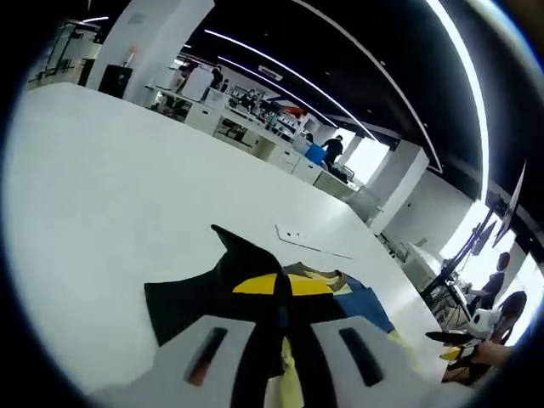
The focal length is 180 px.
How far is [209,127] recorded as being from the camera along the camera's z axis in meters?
1.866

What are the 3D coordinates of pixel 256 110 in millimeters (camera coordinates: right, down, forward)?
(-775, -2905, 5266)

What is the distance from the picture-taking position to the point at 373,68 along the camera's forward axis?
86.09 inches

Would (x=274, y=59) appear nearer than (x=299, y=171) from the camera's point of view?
No

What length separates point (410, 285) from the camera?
0.594 m

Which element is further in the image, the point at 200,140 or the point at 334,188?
the point at 334,188

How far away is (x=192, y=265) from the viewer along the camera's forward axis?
217 millimetres

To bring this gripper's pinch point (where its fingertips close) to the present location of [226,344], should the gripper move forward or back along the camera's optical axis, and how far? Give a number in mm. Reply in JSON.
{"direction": "back", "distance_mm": 79}

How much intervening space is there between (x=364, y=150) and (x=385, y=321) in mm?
6143

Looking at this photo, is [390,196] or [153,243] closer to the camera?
[153,243]

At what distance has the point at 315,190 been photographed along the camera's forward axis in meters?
1.018

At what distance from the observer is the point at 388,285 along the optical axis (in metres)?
0.488

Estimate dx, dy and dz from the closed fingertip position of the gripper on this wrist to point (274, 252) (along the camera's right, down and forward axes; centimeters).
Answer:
(-1.0, 5.5, 22.6)

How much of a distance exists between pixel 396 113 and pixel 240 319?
14.625 ft

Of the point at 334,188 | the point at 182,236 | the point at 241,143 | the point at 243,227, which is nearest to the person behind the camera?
the point at 182,236

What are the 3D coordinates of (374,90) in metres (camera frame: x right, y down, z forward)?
(1.978, -2.292, 2.864)

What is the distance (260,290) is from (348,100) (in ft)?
17.527

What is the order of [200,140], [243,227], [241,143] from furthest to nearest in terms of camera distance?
1. [241,143]
2. [200,140]
3. [243,227]

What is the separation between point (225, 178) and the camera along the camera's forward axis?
50.9 cm

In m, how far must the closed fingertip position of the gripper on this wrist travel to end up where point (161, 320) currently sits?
0.146

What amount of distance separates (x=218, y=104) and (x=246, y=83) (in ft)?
15.247

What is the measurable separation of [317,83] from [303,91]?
1422 mm

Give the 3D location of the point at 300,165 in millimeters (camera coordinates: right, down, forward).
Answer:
(279, -474, 2429)

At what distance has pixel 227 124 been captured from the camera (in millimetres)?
4272

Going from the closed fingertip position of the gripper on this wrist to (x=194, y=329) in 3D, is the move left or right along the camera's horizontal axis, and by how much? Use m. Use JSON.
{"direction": "left", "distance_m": 0.031}

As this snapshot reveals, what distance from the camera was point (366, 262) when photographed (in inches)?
21.85

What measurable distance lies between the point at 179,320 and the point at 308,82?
537.7 centimetres
